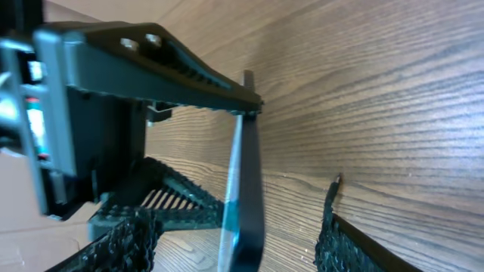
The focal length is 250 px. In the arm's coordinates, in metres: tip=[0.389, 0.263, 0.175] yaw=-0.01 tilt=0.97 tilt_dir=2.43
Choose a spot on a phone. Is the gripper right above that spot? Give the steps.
Phone: pixel (243, 197)
Going straight down, the gripper lands at: (394, 193)
Offset right in the picture ≈ 0.016 m (measured parallel to the ground, though from here the point appears left of the landing spot)
Offset up in the picture ≈ 0.012 m
Picture right, in the arm's axes = (cos(yaw), sin(yaw)) = (cos(-0.01), sin(-0.01)) = (1.000, -0.010)
Picture up, in the arm's axes = (-sin(yaw), cos(yaw)) = (0.010, 1.000)
Move = offset right × picture right + offset up × picture up = 0.016 × (1.000, -0.010) + 0.012 × (0.010, 1.000) = (0.016, 0.012) m
New position = tip + move = (0.389, 0.263) + (0.016, 0.012) = (0.405, 0.275) m
Distance to move = √(0.016² + 0.012²) = 0.02000 m
Lined up (within 0.02 m)? 0.02000 ≥ 0.02, so no
